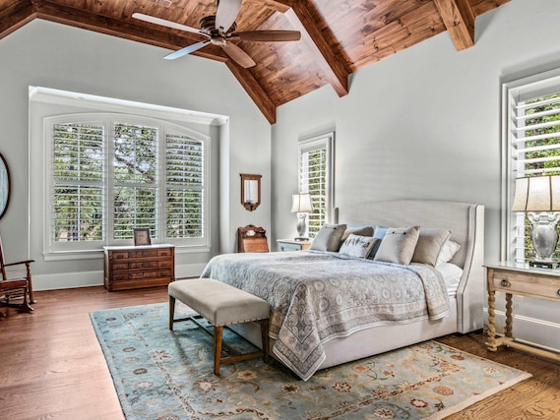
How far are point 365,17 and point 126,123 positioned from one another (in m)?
4.06

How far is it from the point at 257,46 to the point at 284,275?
431 cm

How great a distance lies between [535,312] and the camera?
336 centimetres

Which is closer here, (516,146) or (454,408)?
(454,408)

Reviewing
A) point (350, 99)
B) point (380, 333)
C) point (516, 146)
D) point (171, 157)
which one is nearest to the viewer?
point (380, 333)

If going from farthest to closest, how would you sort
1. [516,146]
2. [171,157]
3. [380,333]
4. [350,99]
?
[171,157] → [350,99] → [516,146] → [380,333]

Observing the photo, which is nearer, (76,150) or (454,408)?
(454,408)

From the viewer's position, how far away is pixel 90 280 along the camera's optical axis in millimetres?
5977

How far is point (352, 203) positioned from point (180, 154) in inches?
128

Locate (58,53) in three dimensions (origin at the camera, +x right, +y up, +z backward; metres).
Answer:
(-3.09, 2.19, -5.30)

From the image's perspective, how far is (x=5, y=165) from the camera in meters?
4.96

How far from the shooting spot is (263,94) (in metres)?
6.97

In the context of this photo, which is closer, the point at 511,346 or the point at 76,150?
the point at 511,346

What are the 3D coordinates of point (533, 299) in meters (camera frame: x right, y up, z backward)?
(2.23, -0.79, -3.37)

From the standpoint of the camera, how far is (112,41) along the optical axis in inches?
223

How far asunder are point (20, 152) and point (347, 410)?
5.19 meters

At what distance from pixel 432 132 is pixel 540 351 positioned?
239cm

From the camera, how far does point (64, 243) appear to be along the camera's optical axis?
5.81 m

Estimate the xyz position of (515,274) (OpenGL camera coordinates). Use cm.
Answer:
(184, -51, -300)

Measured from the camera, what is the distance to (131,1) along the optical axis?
503 cm

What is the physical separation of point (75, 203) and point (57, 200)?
9.5 inches

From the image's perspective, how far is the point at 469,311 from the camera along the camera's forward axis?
3.57 meters

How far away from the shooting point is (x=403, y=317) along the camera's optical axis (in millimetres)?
3105
